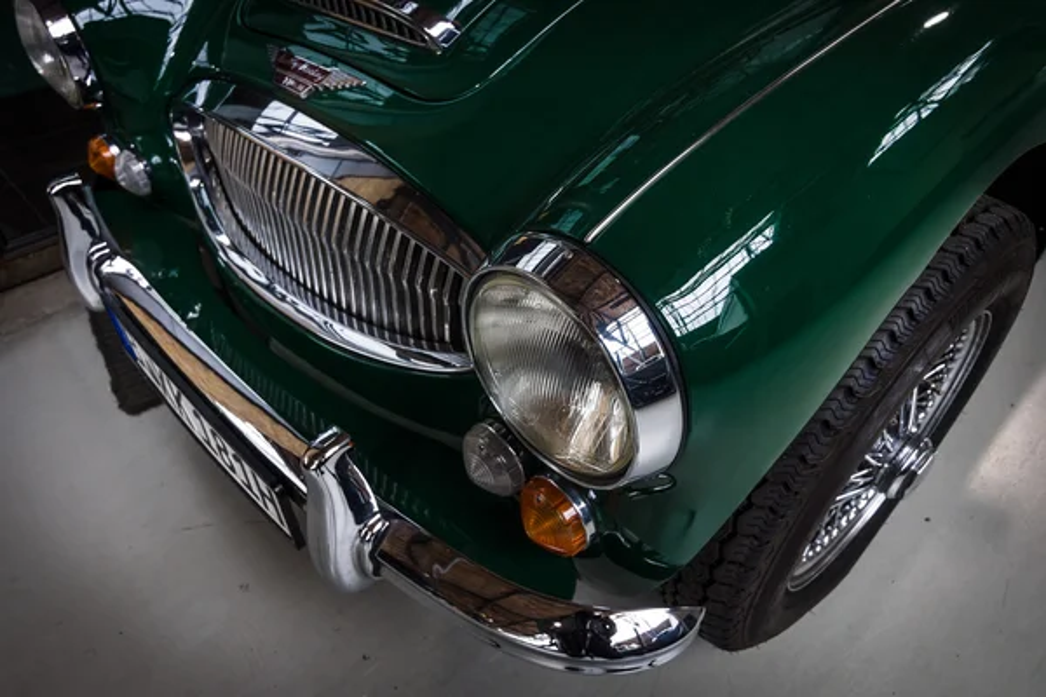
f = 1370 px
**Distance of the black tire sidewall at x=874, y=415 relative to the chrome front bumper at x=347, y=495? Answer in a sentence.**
The distance from the chrome front bumper at x=347, y=495 to the black tire sidewall at x=874, y=415 is 53 centimetres.

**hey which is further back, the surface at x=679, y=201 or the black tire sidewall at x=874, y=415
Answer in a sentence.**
Of the surface at x=679, y=201 and the black tire sidewall at x=874, y=415, the one sitting further away is the black tire sidewall at x=874, y=415.

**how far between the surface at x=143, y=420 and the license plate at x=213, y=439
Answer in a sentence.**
The estimated distance from the license plate at x=213, y=439 to the surface at x=143, y=420 is 48 centimetres.

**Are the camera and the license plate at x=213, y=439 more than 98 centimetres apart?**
yep

